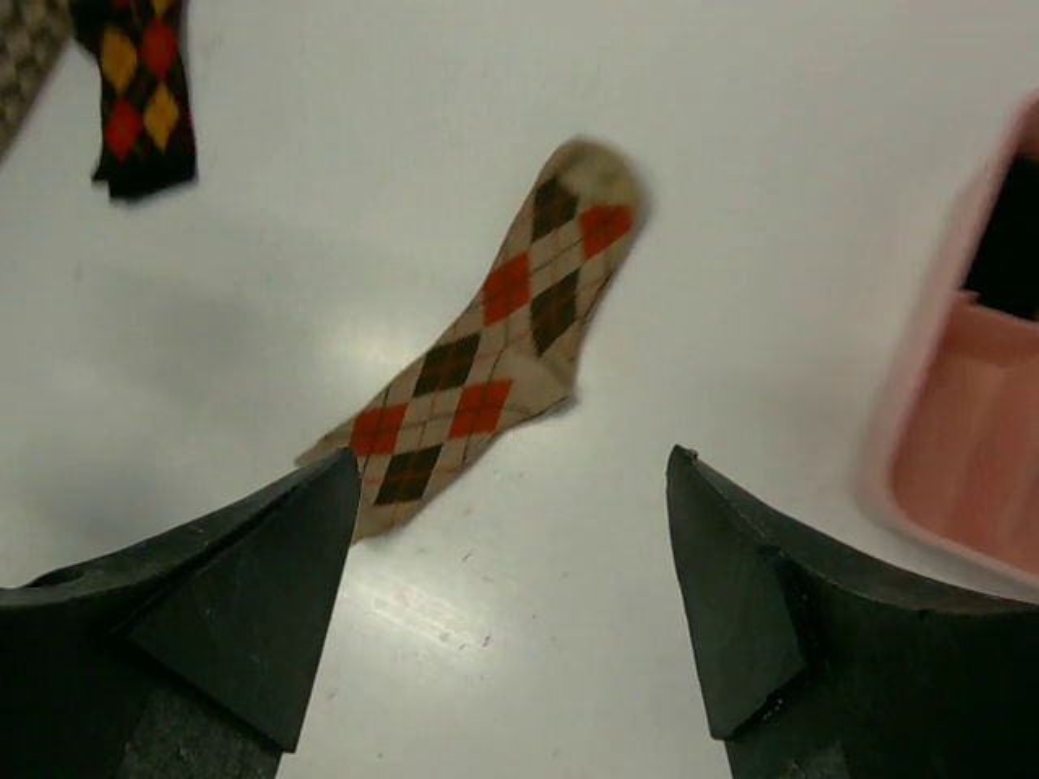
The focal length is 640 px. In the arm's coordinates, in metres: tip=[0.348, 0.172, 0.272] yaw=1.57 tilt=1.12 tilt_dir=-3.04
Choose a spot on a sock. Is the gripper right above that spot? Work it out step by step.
Sock: pixel (499, 365)
Going straight down, the gripper lands at: (617, 512)
Gap right in the image ≈ -0.071 m
Gap up in the image ≈ 0.093 m
Image right, in the arm's axes = (cos(yaw), sin(yaw)) = (cos(1.57), sin(1.57)) = (0.001, 1.000)
Image up, in the arm's axes = (-sin(yaw), cos(yaw)) = (-1.000, 0.001)
Move = gap right × image right + gap up × image up = -0.071 × (0.001, 1.000) + 0.093 × (-1.000, 0.001) = (-0.093, -0.071) m
New position = tip + move = (0.348, 0.172) + (-0.093, -0.071) = (0.255, 0.101) m
Length of the move = √((-0.093)² + (-0.071)²) = 0.117 m
Lined up (within 0.02 m)? 0.117 ≥ 0.02, so no
